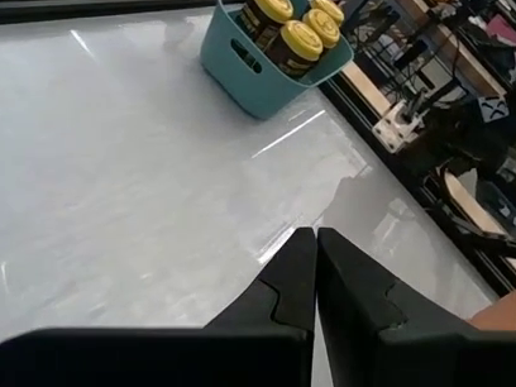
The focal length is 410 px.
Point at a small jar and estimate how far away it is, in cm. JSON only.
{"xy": [294, 52], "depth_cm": 43.2}
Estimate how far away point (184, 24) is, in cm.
51.1
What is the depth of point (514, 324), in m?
0.441
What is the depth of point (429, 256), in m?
0.554
